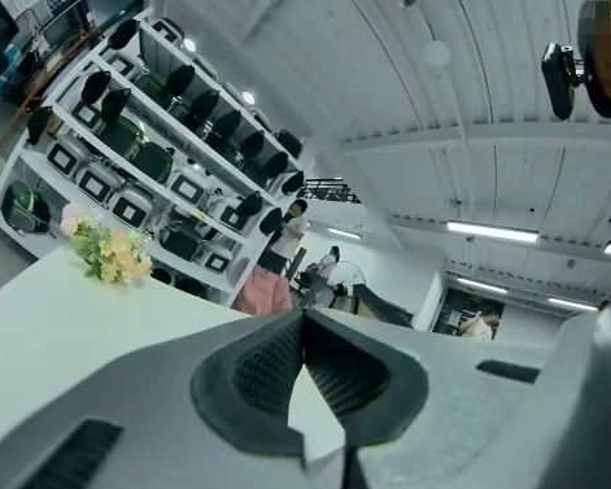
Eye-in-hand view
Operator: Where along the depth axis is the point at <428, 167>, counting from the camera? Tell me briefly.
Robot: About 2.20 m from the camera.
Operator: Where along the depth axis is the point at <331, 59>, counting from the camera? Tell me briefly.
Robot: About 1.42 m from the camera.
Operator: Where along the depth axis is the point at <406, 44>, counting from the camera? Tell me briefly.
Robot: About 0.99 m from the camera.
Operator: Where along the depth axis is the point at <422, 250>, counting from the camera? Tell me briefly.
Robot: About 4.44 m from the camera.
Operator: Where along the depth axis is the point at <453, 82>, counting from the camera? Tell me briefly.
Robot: About 1.09 m from the camera.
